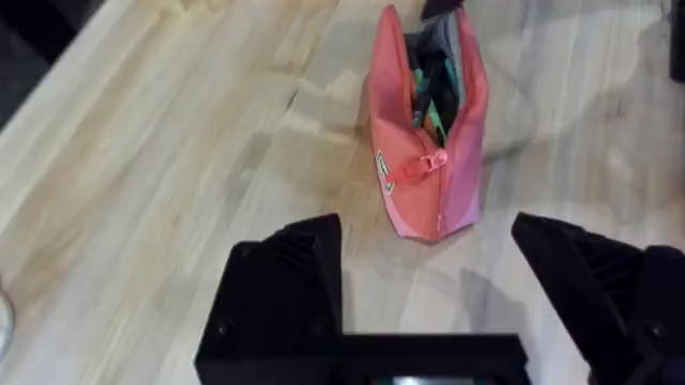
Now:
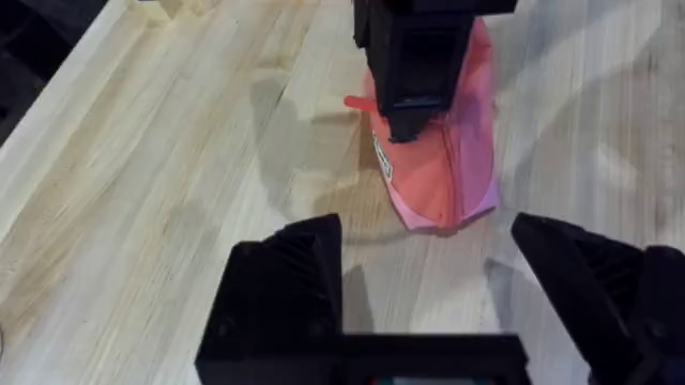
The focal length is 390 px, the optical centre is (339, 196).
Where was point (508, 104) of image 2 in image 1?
[497, 133]
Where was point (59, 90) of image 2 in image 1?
[68, 71]
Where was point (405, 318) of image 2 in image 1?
[394, 317]
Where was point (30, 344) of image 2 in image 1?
[43, 320]
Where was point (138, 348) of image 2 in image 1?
[149, 329]
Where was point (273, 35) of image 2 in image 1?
[285, 41]
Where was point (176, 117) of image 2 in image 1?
[188, 112]
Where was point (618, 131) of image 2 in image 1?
[587, 167]
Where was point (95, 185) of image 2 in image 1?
[107, 172]
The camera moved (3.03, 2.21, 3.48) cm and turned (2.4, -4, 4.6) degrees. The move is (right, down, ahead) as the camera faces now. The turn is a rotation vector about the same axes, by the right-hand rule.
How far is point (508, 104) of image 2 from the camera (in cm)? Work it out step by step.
Match in image 1: (497, 133)
Lens distortion: small
Without the rotation = (497, 133) rotated by (-2.4, 4, -4.6) degrees = (523, 134)
Parallax in y = 134 - 104 = 30 px
Pixels from centre = 134 - 196 = -62 px
Depth = (focal length · move down - pixels from centre · move ahead) / parallax = (390 · 2.21 - (-62) · 3.48) / 30 = (861.9 - (-215.76)) / 30 = 1077.66 / 30 = 35.9 cm
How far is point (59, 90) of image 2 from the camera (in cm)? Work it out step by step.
Match in image 1: (68, 71)
Lens distortion: small
Without the rotation = (68, 71) rotated by (-2.4, 4, -4.6) degrees = (101, 114)
Parallax in x = 101 - 59 = 42 px
Pixels from centre = 101 - 339 = -238 px
Depth = (focal length · move right - pixels from centre · move ahead) / parallax = (390 · 3.03 - (-238) · 3.48) / 42 = (1181.7 - (-828.24)) / 42 = 2009.94 / 42 = 47.9 cm
